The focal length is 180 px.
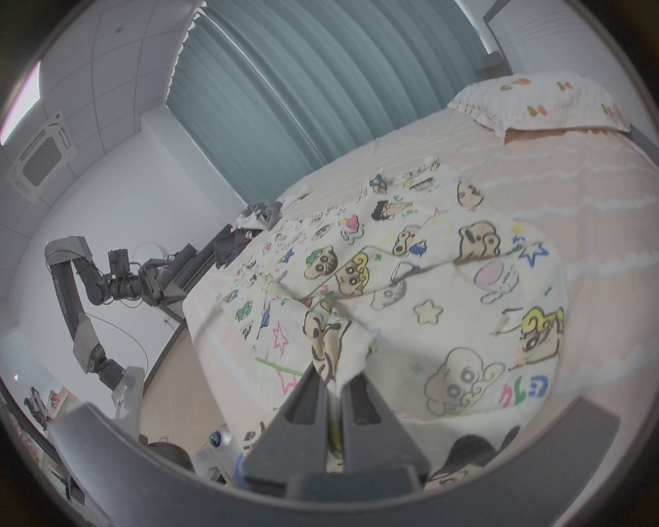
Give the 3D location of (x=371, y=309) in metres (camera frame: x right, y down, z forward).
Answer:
(0.039, 0.042, 0.160)

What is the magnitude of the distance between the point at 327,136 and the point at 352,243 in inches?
63.36

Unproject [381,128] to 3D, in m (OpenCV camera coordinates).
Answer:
(0.423, -1.086, 1.181)

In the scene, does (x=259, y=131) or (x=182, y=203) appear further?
(x=182, y=203)

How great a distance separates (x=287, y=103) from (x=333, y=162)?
0.83 metres

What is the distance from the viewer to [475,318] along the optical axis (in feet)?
0.33

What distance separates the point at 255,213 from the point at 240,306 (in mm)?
603

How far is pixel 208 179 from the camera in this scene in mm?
2190

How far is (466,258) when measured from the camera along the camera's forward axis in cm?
12.6

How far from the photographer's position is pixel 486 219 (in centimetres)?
12.1

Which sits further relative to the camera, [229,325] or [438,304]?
[229,325]

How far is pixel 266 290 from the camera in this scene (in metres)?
0.29

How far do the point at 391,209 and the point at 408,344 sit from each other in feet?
0.67

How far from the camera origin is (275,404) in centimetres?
14.3

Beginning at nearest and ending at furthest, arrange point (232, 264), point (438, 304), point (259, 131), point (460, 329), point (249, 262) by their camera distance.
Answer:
point (460, 329) → point (438, 304) → point (249, 262) → point (232, 264) → point (259, 131)

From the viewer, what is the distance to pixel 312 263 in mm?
289

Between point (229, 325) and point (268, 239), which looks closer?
point (229, 325)

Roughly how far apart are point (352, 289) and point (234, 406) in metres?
0.21

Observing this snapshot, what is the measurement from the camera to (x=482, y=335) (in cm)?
8.8

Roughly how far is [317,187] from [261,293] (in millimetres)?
637

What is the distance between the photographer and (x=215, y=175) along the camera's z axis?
7.369 feet

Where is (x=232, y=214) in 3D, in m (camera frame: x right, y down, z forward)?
(-1.504, -0.765, 2.501)

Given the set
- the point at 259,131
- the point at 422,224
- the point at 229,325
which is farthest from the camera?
the point at 259,131
